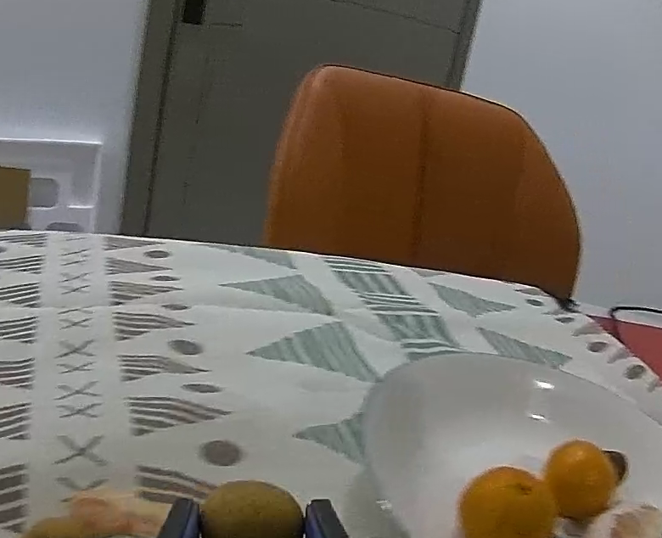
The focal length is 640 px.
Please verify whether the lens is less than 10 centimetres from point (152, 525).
Nope.
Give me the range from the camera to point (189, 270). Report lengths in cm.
45.1 centimetres.
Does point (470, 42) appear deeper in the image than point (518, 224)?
Yep.
